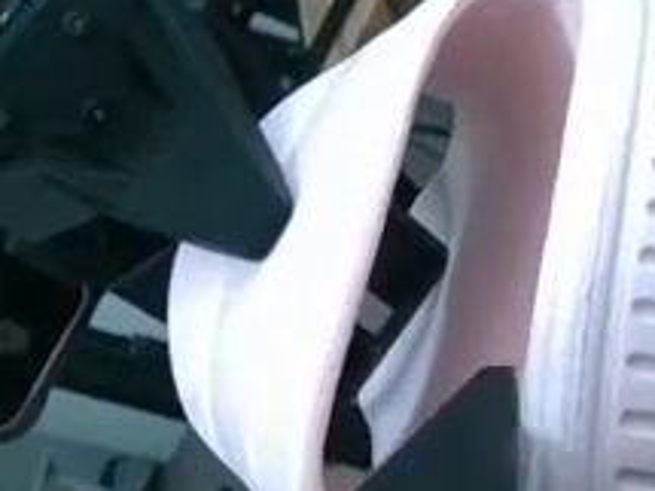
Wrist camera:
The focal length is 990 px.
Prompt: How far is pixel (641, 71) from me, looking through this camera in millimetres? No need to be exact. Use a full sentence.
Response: The camera depth at pixel (641, 71) is 98mm.

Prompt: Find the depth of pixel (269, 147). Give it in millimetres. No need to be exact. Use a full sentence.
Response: In this image, the depth of pixel (269, 147) is roughly 175mm.

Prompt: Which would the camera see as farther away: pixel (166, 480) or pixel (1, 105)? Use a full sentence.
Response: Between pixel (166, 480) and pixel (1, 105), the greater distance from the camera belongs to pixel (166, 480).

